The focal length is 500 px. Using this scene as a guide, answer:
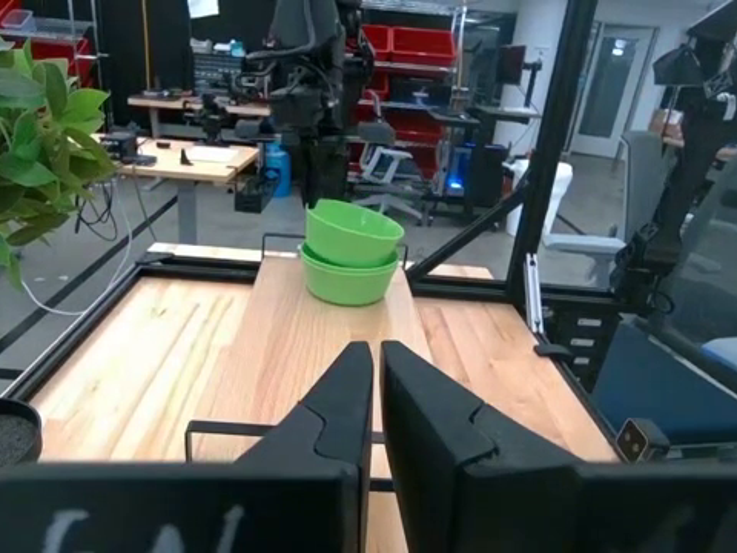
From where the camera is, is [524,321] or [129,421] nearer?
[129,421]

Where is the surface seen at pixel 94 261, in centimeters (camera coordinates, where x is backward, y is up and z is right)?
(-276.4, 8.5, -158.9)

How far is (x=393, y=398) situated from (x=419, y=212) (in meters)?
3.610

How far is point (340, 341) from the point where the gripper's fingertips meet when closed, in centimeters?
39.8

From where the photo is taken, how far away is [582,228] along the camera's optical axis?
3.566 m

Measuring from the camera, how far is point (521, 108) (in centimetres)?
362.0

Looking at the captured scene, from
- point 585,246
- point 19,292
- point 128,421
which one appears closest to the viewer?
point 128,421

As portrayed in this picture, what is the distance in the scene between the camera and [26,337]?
2048 mm

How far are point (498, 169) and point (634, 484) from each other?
3774 millimetres

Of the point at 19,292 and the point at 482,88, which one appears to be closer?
the point at 19,292

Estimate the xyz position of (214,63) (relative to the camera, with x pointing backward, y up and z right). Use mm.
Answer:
(-3481, 1519, -1104)

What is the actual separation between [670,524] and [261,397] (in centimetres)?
40.1

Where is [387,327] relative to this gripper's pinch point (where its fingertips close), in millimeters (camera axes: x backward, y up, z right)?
(-431, -36, 18)

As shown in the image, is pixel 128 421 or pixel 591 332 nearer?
pixel 128 421

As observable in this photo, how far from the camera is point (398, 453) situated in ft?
0.293

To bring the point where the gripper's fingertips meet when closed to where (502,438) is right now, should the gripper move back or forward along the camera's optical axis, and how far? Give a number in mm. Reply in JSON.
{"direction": "back", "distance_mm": 44}

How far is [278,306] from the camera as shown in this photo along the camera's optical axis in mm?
557

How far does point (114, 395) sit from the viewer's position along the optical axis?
60.1cm

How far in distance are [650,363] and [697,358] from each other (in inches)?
7.43

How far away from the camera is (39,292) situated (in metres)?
2.368

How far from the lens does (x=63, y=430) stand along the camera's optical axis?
537 mm

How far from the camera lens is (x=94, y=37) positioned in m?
3.387

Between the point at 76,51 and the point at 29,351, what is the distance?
2.481 metres

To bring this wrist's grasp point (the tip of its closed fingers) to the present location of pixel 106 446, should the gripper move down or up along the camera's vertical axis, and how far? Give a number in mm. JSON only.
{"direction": "down", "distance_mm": 167}

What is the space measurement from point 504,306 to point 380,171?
2736mm

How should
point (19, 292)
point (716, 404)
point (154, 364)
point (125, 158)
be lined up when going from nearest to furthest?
1. point (154, 364)
2. point (716, 404)
3. point (125, 158)
4. point (19, 292)

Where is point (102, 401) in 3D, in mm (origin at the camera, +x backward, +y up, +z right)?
(-589, -155, -330)
